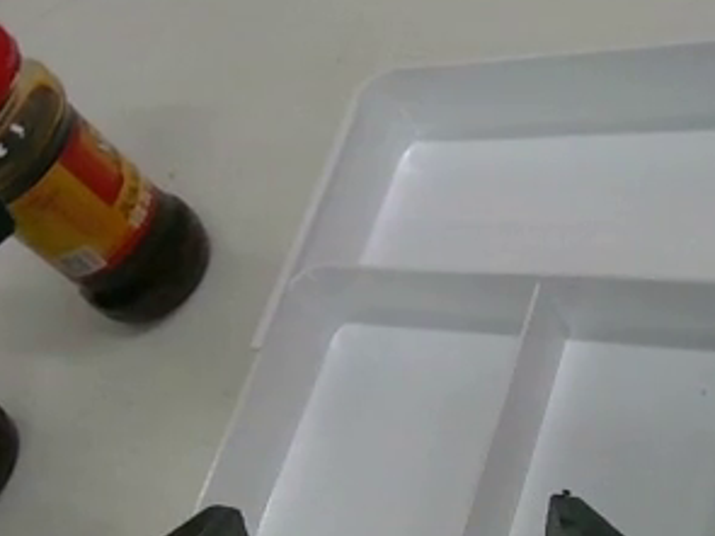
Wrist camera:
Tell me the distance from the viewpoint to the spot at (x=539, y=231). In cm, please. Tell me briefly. The spot at (x=539, y=231) appears at a camera distance of 37.5cm.
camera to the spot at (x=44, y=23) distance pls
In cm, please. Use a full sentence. The distance between the lens and the spot at (x=44, y=23) is 69.4cm.
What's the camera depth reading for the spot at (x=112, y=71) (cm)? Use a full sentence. The range from the camera to the spot at (x=112, y=71) is 61.1cm.
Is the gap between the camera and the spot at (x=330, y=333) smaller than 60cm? Yes.
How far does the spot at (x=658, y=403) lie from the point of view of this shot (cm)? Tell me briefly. Measured from the camera, the spot at (x=658, y=403) is 30.7cm away.
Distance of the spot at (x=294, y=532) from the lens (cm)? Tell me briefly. The depth of the spot at (x=294, y=532) is 35.1cm.
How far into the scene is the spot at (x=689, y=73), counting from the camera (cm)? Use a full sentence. The image puts the spot at (x=689, y=73) at a depth of 34.8cm.
